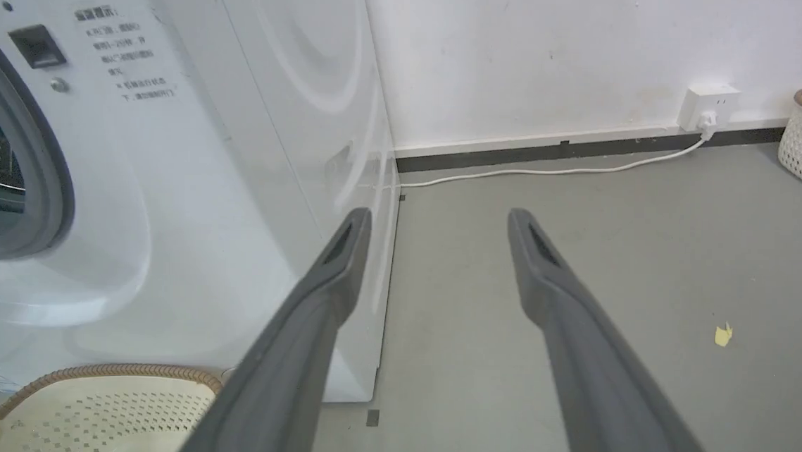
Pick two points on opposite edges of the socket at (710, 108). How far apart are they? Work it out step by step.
Actual span ≈ 11.8 cm
Edge pixels: (681, 108), (737, 108)
Span in pixels = 737 − 681 = 56 px
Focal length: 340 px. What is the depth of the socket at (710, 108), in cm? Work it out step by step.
Depth = focal length × actual span / span in pixels = 340 × 11.8 / 56 = 71.6 cm
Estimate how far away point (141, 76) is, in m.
0.169
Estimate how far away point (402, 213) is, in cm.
76.6
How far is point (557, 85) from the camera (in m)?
0.715
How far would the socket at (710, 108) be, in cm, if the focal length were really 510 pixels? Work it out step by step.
Depth = focal length × actual span / span in pixels = 510 × 11.8 / 56 = 107.5 cm
